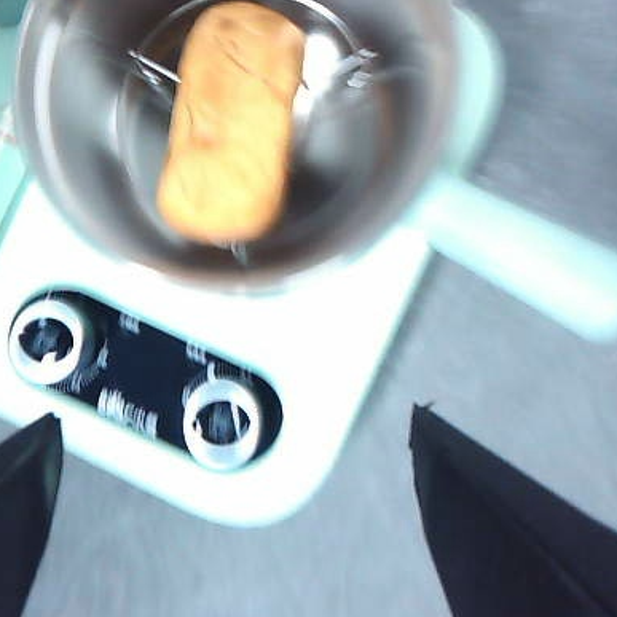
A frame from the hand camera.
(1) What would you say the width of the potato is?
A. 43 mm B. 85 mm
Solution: A.
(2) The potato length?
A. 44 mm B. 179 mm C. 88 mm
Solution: C.
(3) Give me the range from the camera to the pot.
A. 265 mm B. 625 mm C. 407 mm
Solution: A.
